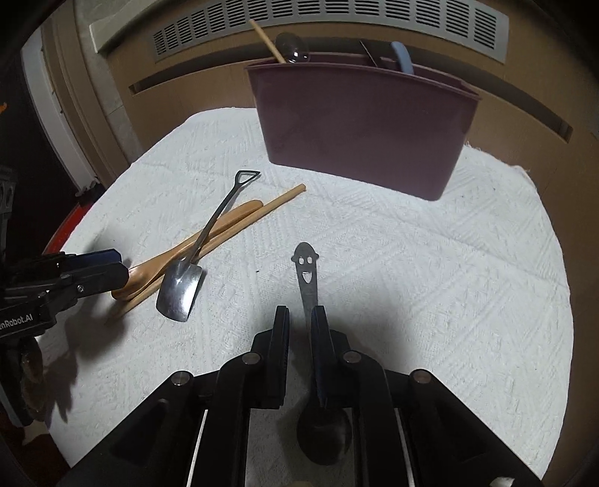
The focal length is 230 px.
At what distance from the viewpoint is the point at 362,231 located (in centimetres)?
16.2

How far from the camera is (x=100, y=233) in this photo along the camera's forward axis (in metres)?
0.197

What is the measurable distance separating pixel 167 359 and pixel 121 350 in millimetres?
47

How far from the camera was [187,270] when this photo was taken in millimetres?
147

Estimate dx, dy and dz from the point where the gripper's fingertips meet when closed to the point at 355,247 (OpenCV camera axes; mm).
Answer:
(38, -41, 26)

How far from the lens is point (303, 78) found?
0.444 feet

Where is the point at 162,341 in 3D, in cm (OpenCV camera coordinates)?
(-9.0, 5.8, 12.7)

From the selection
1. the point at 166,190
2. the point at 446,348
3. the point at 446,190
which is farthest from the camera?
the point at 166,190

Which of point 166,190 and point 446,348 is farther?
point 166,190

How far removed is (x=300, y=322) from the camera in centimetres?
12.9

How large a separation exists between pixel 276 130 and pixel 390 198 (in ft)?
0.386

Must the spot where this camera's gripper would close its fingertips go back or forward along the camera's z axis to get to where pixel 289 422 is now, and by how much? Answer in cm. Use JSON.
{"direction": "back", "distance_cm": 3.2}

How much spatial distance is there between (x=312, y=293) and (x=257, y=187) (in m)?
0.114

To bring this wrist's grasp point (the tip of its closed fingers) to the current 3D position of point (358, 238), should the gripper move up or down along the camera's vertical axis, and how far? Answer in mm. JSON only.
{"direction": "up", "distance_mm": 48}

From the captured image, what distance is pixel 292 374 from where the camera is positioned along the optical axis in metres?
0.112

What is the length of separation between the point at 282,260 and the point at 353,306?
5.5 cm

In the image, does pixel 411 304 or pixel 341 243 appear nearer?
pixel 411 304

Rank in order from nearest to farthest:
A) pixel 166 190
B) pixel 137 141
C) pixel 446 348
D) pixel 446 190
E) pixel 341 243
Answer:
pixel 446 348 → pixel 341 243 → pixel 446 190 → pixel 166 190 → pixel 137 141

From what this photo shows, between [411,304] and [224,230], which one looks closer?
[411,304]

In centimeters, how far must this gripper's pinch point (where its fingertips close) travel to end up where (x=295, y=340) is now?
1.4

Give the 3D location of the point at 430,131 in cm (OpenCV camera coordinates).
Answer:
(9.5, -8.8, 12.8)

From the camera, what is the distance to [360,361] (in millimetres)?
76

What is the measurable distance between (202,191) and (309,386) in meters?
0.193

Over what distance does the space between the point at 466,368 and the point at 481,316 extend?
0.123 ft

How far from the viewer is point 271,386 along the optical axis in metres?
0.071

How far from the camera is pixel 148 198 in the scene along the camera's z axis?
217 mm

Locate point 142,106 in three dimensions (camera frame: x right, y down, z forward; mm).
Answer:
(-387, -367, 387)
